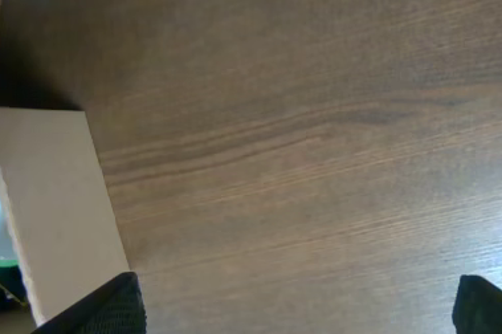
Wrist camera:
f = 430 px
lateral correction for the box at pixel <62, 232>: Left.
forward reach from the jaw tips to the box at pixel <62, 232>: 0.159 meters.
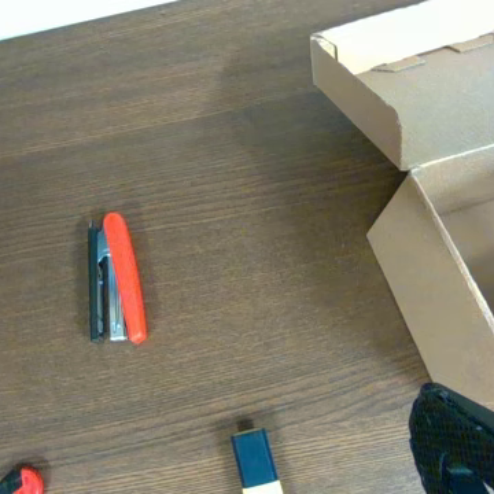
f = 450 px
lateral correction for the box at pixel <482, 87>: Right.
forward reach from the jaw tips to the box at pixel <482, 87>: 0.260 meters.
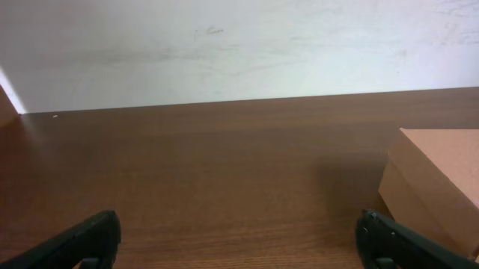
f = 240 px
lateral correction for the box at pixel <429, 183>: Right.
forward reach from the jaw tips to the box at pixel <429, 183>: 0.119 meters.
